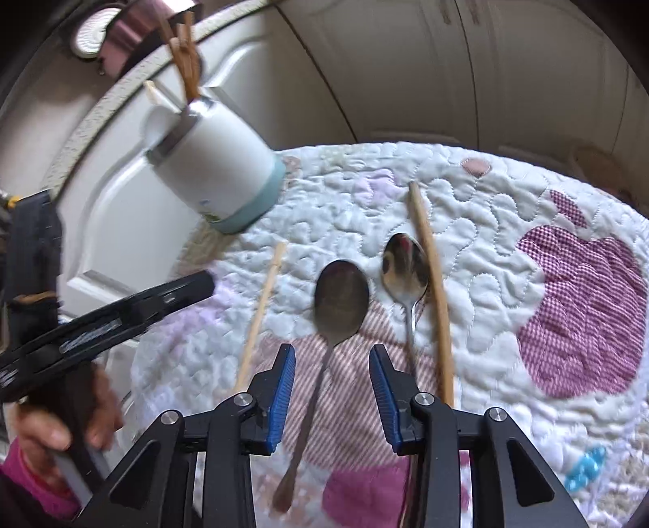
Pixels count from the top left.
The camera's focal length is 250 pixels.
Q1. i need the depth for point 218,283
(A) 62mm
(B) 227mm
(C) 119mm
A1. (B)

Q2. Camera distance of point 456,111?
(A) 253mm
(B) 1086mm
(C) 525mm
(D) 2248mm
A2. (C)

Q3. Work out how far point 495,152 is from point 242,224.
(A) 800mm
(B) 515mm
A3. (A)

Q4. Is point 507,245 further back in the scene than point 353,118?
(A) No
(B) Yes
A4. (A)

Q5. Compute the norm of the vector from point 218,283 to point 456,111.
(A) 764mm
(B) 1546mm
(C) 187mm
(D) 378mm
A5. (A)

Q6. Estimate the distance that separates point 479,340 and point 353,118.
(A) 888mm
(B) 411mm
A6. (A)

